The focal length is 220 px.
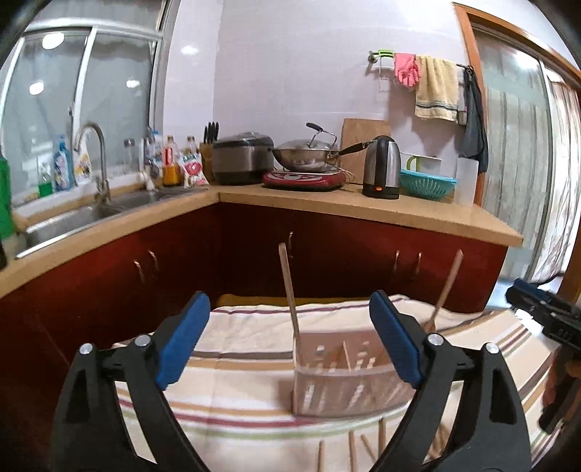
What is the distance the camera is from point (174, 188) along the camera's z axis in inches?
38.25

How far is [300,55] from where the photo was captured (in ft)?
3.39

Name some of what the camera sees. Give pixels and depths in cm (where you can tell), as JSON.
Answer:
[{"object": "striped cloth", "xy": [236, 418], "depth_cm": 23.6}, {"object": "clear slotted holder", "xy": [349, 378]}]

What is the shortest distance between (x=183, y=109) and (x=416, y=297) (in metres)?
1.61

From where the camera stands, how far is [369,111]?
1.01m

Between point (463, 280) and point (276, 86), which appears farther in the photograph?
point (276, 86)

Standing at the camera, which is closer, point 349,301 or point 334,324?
point 334,324

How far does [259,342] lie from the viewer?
40.3 cm

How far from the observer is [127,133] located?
3.224ft

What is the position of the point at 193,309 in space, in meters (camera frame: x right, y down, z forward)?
(-0.046, 0.035, 0.093)

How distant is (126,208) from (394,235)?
88.5 cm

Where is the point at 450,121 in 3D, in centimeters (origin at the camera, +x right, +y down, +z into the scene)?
(82.9, -58.7, 82.9)

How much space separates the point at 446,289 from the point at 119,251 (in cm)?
72.2

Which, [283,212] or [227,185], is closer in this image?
[283,212]

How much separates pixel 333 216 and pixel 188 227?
1.646 feet

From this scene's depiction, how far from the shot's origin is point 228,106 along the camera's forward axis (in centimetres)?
134.5

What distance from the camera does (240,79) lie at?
4.076 ft

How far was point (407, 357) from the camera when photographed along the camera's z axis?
0.07m
